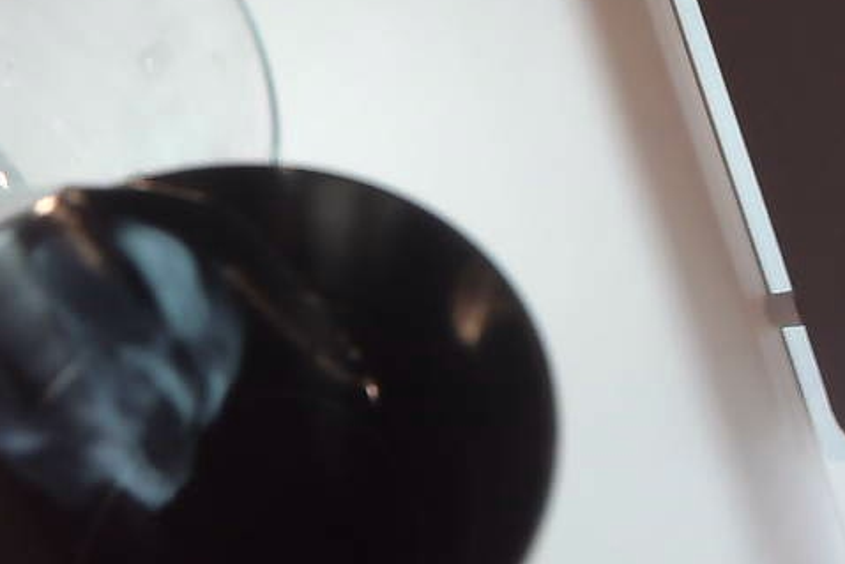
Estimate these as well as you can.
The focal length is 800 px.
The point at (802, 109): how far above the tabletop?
approximately 0.065 m
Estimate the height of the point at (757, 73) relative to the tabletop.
approximately 0.047 m
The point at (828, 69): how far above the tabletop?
approximately 0.088 m
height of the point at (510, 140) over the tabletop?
approximately 0.000 m
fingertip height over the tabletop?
approximately 0.188 m
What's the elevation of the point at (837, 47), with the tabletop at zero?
approximately 0.096 m
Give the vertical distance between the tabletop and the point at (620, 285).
approximately 0.000 m
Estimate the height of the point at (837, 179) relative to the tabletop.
approximately 0.072 m
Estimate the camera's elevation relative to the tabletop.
approximately 0.276 m
